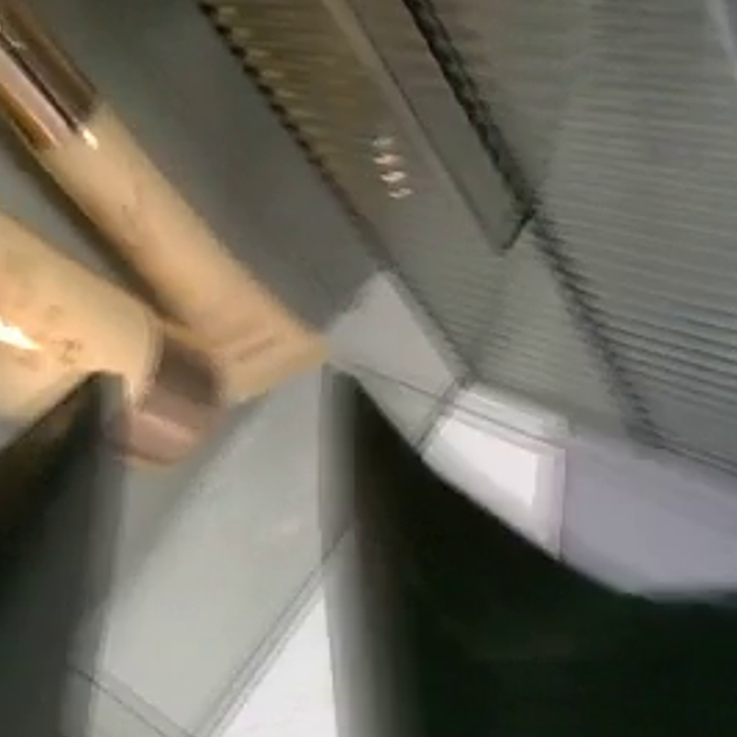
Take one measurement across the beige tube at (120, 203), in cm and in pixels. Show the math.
Real span ~ 1.7 cm
Edge pixels: (96, 225), (158, 169)
Span in the image = sqrt((158 - 96)**2 + (225 - 169)**2) = 84 px
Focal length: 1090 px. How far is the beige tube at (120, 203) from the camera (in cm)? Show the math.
Distance from the camera = focal length * real span / span in the image = 1090 * 1.7 / 84 = 22.1 cm
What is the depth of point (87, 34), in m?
0.23
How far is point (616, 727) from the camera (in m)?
0.04
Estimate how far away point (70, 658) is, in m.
0.12
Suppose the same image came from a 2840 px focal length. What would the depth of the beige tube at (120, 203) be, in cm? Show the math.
Distance from the camera = focal length * real span / span in the image = 2840 * 1.7 / 84 = 57.5 cm
